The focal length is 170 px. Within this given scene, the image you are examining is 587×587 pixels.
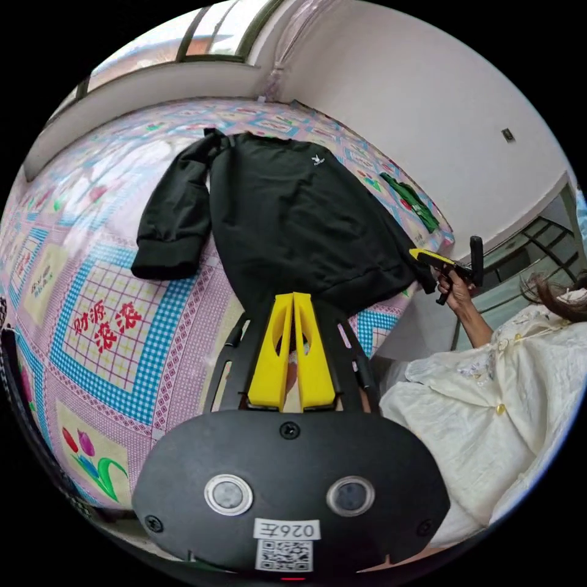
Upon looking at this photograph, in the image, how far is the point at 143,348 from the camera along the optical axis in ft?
0.602

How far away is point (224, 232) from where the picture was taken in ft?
0.927

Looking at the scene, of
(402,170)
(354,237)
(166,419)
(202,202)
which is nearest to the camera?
(166,419)

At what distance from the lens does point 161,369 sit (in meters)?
0.185

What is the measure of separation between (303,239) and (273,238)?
6.4 cm

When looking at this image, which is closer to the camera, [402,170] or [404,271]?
[404,271]

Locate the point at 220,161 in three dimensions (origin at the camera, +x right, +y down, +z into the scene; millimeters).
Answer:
(-191, -350, 330)

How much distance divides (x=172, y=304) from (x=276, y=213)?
0.905ft

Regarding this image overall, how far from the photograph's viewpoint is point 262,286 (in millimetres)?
280

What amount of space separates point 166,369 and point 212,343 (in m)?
0.080

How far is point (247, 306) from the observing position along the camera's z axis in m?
0.259

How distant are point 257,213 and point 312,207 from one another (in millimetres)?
144

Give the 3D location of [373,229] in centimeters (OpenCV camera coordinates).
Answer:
(22.8, -20.3, 45.3)

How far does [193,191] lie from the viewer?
0.268m

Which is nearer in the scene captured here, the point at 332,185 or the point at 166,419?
the point at 166,419

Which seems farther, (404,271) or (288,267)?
(404,271)

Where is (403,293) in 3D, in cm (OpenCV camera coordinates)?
(31.2, -1.5, 43.9)

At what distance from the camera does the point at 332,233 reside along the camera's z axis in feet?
1.255

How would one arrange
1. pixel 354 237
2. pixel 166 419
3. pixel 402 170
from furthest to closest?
pixel 402 170, pixel 354 237, pixel 166 419

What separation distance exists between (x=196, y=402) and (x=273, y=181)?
0.509 metres

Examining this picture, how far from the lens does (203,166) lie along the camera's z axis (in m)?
0.311

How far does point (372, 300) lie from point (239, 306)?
0.277 metres

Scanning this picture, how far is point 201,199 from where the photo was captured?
277 millimetres
